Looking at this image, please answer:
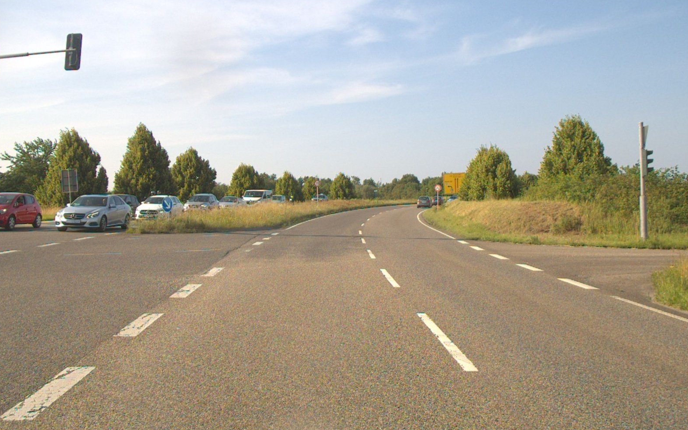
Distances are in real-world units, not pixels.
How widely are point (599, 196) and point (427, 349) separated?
2622 centimetres

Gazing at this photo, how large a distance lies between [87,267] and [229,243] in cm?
847

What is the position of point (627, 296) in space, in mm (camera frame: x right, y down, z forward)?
(4640, 1272, 11720)

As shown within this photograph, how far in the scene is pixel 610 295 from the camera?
467 inches

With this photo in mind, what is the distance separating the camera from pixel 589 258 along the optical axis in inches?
756

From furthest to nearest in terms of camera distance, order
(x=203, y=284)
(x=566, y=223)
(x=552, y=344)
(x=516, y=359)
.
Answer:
1. (x=566, y=223)
2. (x=203, y=284)
3. (x=552, y=344)
4. (x=516, y=359)

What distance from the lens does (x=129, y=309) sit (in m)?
9.33

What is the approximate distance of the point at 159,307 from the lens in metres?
9.69

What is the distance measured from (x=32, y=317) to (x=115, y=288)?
291 cm

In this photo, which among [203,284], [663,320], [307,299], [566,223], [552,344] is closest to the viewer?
[552,344]

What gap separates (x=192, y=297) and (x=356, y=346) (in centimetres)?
410

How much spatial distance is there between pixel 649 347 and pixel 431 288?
4965 mm

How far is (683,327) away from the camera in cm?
909

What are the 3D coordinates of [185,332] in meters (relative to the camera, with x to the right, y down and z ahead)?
(-1.79, 1.26, 7.94)

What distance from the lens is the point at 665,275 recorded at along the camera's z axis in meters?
12.8

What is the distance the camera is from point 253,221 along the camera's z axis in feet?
105

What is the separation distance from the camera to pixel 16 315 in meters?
8.79

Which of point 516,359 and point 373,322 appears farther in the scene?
point 373,322

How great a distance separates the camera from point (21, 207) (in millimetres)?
28907

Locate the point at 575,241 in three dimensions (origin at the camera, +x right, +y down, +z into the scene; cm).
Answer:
(816, 90, 2519)

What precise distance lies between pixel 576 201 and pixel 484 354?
26.5m

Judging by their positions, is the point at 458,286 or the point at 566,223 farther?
the point at 566,223

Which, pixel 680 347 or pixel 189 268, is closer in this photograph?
pixel 680 347
